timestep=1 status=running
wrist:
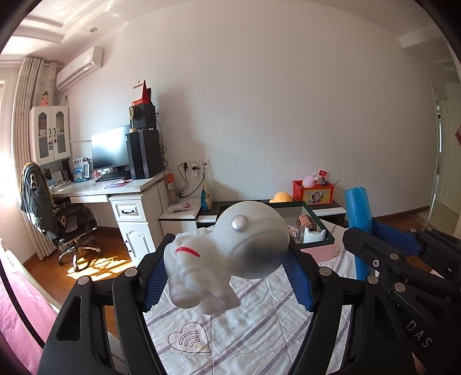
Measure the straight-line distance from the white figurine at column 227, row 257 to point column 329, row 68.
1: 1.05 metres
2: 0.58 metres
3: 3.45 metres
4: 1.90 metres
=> 4
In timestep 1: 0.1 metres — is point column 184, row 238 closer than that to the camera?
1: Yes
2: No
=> 1
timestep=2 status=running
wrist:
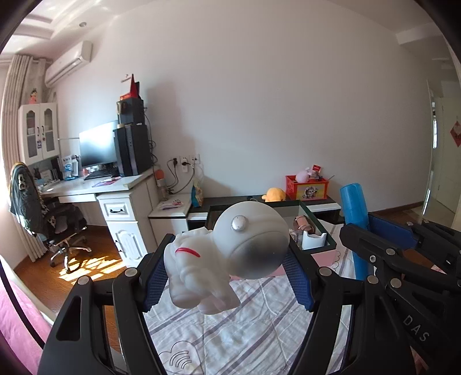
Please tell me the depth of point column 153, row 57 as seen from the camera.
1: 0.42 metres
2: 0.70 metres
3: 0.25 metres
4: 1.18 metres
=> 4
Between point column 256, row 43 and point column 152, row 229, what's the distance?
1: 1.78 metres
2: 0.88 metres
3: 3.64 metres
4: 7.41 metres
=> 1
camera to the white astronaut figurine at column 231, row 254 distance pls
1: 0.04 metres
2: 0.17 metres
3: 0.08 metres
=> 3
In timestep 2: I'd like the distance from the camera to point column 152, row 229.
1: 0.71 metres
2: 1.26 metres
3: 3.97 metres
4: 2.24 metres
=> 2
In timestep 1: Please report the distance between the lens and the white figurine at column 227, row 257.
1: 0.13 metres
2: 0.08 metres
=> 2
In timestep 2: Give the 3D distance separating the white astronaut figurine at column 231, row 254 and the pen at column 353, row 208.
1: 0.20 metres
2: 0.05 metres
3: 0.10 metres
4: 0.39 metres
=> 3
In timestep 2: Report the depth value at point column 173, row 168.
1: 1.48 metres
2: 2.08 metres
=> 1
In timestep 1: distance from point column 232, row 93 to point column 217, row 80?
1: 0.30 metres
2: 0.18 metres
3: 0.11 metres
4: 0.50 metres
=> 2
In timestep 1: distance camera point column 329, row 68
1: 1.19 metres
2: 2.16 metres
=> 1
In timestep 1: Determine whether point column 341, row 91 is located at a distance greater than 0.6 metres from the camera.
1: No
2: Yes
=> 2
